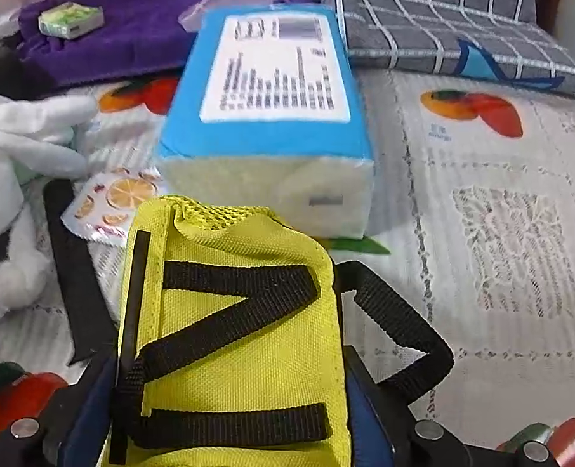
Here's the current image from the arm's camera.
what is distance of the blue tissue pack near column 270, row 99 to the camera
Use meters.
Roughly 0.166 meters.
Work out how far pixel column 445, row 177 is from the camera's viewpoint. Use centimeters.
Roughly 21.7 centimeters.
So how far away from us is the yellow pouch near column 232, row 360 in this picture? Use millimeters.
Roughly 107 millimeters.
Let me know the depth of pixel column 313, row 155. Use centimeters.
Roughly 14.9 centimeters.
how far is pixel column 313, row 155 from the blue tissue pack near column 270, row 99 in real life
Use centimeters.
Roughly 3.8 centimeters.
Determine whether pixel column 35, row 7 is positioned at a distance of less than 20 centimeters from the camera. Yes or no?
No.
